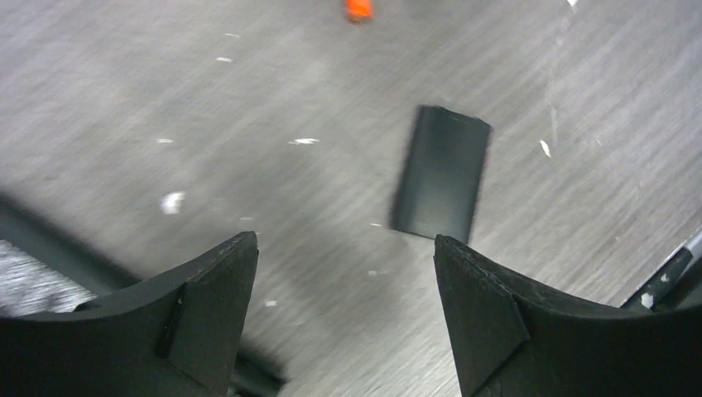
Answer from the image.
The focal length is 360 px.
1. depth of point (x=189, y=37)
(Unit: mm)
roughly 157 millimetres
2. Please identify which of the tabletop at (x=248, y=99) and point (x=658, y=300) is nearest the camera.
the tabletop at (x=248, y=99)
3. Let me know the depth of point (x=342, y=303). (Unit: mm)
roughly 170 millimetres
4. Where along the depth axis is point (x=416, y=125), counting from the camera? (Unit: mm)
roughly 173 millimetres
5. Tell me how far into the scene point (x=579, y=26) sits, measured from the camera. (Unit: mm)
roughly 187 millimetres
